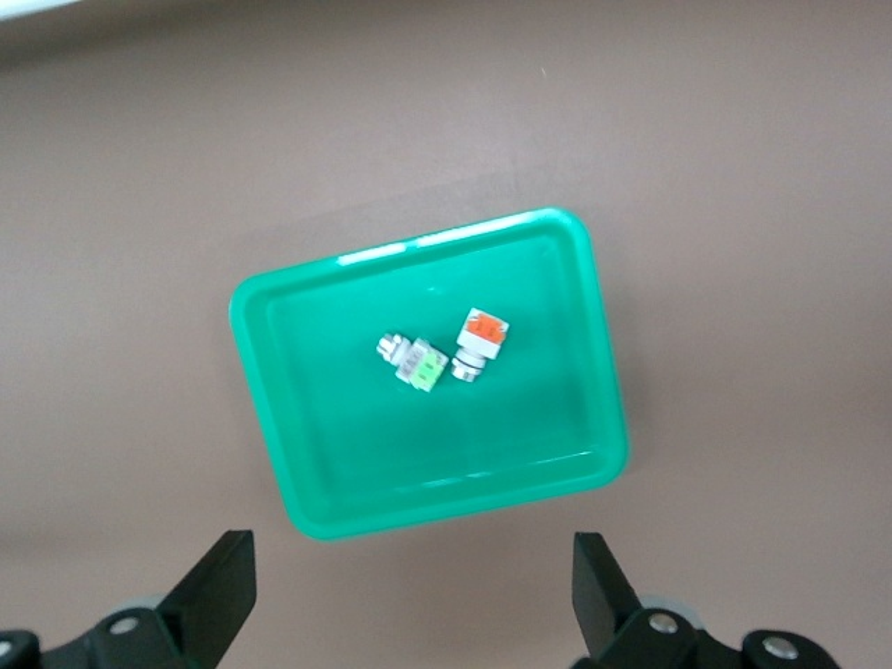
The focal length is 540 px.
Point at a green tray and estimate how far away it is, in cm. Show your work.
Location: (372, 453)
Opposite edges: (259, 417), (608, 339)
Size in the image = √((608 − 259)² + (417 − 339)²) = 358 px
Actual size ≈ 33.2 cm
Depth = focal length × actual size / size in the image = 540 × 33.2 / 358 = 50.1 cm
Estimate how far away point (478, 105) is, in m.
0.486
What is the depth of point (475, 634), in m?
0.570
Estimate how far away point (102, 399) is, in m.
0.542
